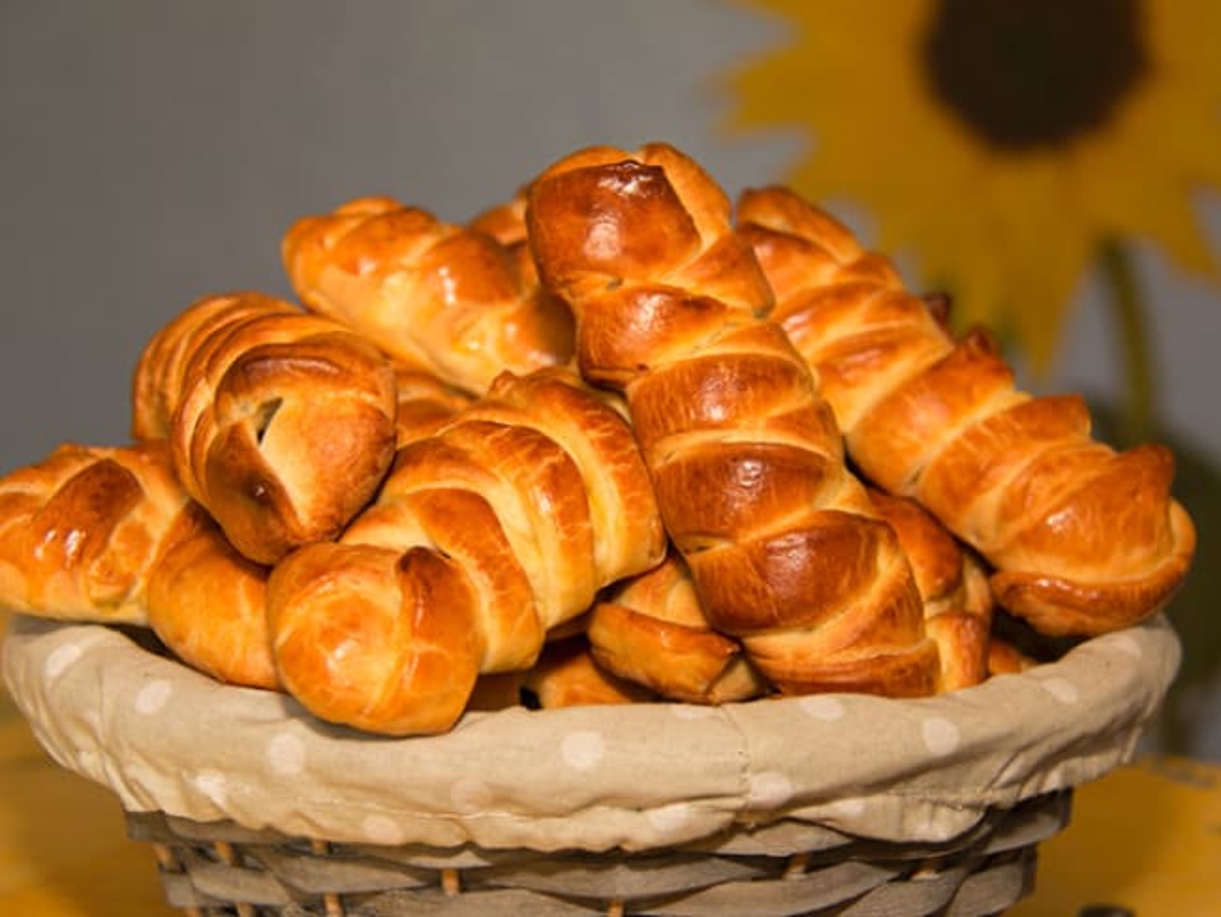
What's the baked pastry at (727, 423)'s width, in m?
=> ~0.040 m
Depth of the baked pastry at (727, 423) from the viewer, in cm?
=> ~55.6 cm
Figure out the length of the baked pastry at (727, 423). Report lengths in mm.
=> ~135 mm
